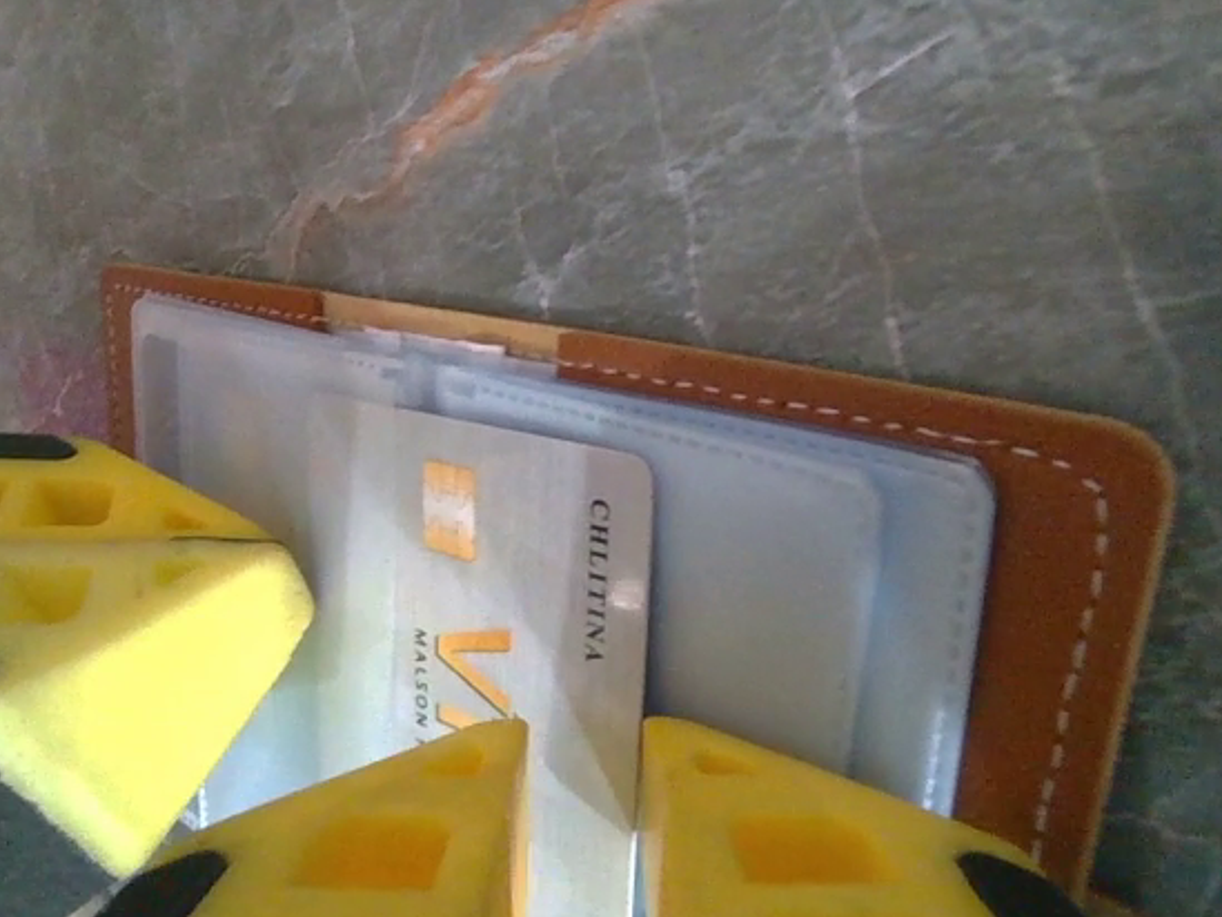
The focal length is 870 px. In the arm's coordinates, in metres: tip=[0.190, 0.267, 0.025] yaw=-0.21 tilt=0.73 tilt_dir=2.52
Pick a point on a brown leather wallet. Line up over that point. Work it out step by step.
Brown leather wallet: pixel (1080, 479)
Where the gripper would land: (605, 751)
Gap right in the picture ≈ 0.042 m
Gap up in the picture ≈ 0.035 m
Picture right, in the arm's axes = (cos(yaw), sin(yaw)) = (cos(-0.21), sin(-0.21)) = (0.978, -0.208)
Picture up, in the arm's axes = (-sin(yaw), cos(yaw)) = (0.208, 0.978)
Move = gap right * picture right + gap up * picture up = 0.042 * (0.978, -0.208) + 0.035 * (0.208, 0.978) = (0.048, 0.025) m
Goal = tip + move = (0.190, 0.267) + (0.048, 0.025) = (0.238, 0.292) m
Length of the move = sqrt(0.048^2 + 0.025^2) = 0.054 m
Lined up already (within 0.02 m)? 0.054 >= 0.02, so no
